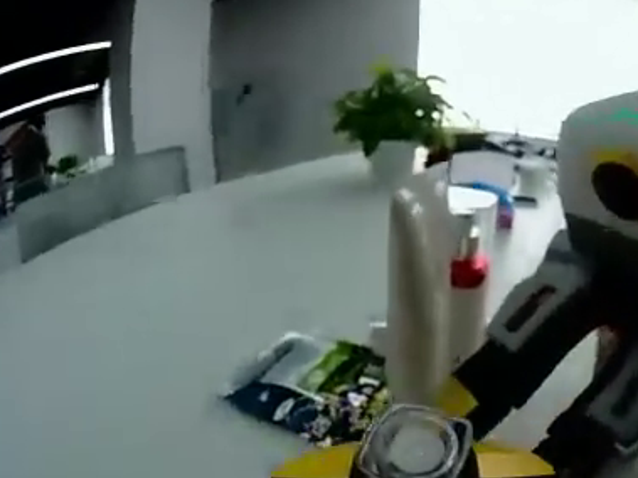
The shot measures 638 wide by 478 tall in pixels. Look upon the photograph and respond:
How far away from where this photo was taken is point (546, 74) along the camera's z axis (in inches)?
66.71

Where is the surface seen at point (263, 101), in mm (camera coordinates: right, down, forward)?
(-530, -1202, 2968)

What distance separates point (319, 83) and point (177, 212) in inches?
82.06

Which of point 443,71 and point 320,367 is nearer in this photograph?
point 320,367

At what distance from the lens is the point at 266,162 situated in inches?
123.82

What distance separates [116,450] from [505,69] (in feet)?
7.916

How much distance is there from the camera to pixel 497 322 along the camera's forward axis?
131 millimetres

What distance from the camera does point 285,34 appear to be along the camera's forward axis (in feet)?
8.726

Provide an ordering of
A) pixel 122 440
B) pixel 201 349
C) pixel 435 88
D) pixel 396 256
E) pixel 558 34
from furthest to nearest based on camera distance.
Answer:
pixel 558 34 > pixel 435 88 > pixel 201 349 > pixel 122 440 > pixel 396 256

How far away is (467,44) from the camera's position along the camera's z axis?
1.937m

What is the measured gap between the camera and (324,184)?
1053mm

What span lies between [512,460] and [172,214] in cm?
95.7

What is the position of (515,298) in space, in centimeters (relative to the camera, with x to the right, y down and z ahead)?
(8.2, 2.4, 13.2)

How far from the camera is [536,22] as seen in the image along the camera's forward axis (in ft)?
5.313

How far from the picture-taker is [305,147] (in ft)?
9.447

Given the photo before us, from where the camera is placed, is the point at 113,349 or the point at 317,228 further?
the point at 317,228

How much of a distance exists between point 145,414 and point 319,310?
219mm

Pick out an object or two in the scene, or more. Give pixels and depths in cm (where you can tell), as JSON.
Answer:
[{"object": "red-capped bottle", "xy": [468, 270], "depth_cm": 18.2}, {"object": "clear-capped pump bottle", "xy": [414, 470]}, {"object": "white tube", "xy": [416, 283], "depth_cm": 14.1}, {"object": "white table", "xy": [113, 384], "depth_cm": 30.1}]
